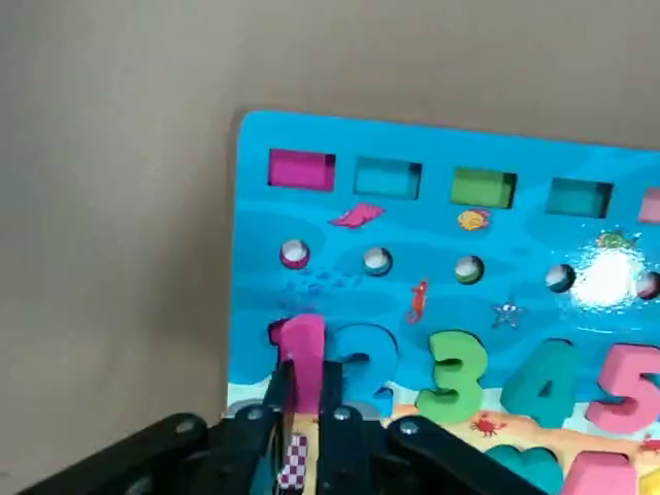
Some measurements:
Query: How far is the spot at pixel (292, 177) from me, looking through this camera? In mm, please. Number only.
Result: 150
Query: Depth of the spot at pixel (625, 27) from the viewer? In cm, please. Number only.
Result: 14.4
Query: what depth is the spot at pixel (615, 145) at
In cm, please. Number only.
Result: 15.3
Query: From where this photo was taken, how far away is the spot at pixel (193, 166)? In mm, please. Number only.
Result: 151
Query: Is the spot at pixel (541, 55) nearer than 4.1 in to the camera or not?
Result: No.
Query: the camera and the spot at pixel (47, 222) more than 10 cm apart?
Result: Yes.
